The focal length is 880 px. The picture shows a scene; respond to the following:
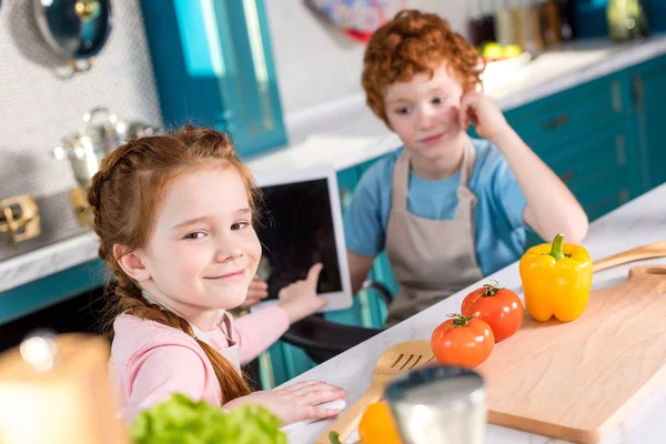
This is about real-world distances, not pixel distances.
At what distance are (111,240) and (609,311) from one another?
71 cm

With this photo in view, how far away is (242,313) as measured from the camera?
169 centimetres

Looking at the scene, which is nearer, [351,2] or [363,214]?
[363,214]

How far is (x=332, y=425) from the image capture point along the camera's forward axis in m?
1.02

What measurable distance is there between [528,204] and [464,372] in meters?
1.15

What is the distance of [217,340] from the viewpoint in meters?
1.30

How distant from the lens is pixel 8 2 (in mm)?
2486

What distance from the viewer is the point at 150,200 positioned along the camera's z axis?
1194mm

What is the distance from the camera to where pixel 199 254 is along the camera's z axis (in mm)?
1172

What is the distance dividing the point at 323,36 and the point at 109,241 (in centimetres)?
245

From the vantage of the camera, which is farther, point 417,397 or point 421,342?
point 421,342

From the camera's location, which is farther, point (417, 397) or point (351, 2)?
point (351, 2)

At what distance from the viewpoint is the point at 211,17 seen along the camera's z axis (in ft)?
8.93

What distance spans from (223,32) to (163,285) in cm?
170

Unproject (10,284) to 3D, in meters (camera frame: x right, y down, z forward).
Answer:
(-0.73, 0.14, 2.01)

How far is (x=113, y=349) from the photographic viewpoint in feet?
3.81

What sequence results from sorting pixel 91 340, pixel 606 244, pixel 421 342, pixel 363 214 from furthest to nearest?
pixel 363 214 → pixel 606 244 → pixel 421 342 → pixel 91 340

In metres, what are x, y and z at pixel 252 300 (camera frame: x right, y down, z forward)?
(-0.15, 0.15, 1.69)

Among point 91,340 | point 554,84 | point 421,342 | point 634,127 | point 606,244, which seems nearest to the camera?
point 91,340

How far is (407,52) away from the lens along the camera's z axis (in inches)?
71.0

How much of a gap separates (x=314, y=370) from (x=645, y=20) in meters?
3.30

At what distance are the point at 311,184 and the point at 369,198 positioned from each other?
0.97ft

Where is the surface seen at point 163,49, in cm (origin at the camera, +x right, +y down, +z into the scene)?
(-54, -55, 283)
